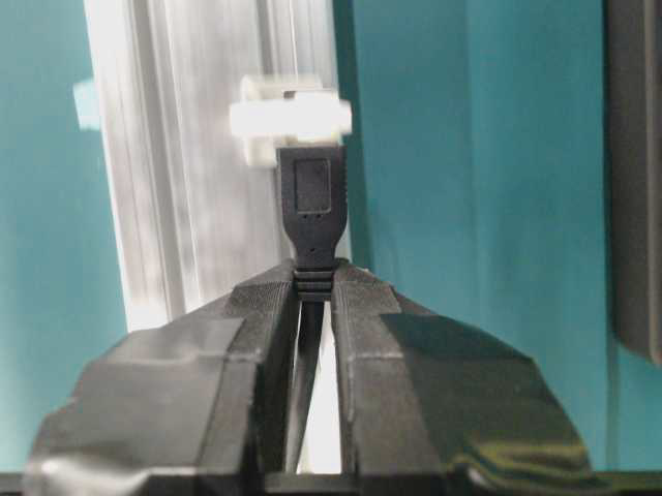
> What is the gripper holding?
A black cable connector
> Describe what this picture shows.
Two dark gripper fingers pinch a black cable connector in front of a blurry white piece, with silver metal strips and a teal surface behind.
> Report the depth value at the plug at (x=313, y=213).
approx. 0.145 m
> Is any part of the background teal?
Yes, much of the background is teal.
